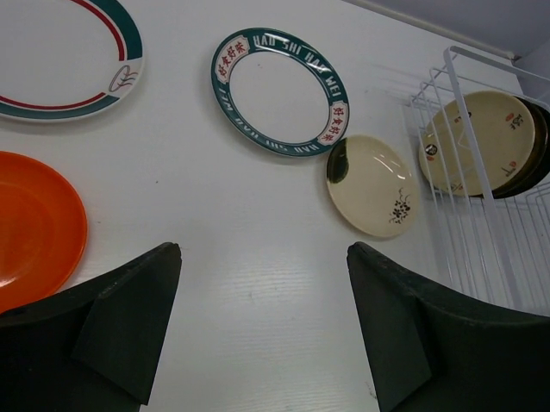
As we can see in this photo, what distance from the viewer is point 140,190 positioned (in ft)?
1.15

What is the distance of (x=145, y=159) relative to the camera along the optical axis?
36.3 cm

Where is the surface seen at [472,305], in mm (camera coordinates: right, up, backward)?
(46, -23, -77)

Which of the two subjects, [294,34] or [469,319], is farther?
[294,34]

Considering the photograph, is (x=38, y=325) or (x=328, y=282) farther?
(x=328, y=282)

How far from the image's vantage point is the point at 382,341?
10.6cm

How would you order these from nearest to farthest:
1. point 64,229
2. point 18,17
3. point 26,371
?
point 26,371
point 64,229
point 18,17

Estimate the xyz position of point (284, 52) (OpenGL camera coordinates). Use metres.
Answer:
(0.013, 0.221, -0.486)

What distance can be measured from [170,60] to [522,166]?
46.2 cm

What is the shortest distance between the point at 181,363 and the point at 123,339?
24.3 centimetres

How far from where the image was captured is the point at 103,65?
375mm

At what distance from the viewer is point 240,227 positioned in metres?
0.38

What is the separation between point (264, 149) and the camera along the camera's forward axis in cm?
42.7

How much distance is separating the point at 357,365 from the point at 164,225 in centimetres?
26.4

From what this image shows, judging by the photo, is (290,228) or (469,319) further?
(290,228)

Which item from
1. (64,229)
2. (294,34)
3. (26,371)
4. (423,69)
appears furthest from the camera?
(423,69)

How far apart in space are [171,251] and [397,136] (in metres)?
0.48

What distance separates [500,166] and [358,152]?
0.19 metres

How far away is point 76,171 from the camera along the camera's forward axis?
1.089 feet

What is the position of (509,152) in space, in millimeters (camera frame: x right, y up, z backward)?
(307, 71, -437)

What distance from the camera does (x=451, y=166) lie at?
492 mm

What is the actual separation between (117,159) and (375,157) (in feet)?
1.12

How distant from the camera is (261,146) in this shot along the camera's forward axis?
42.7 centimetres
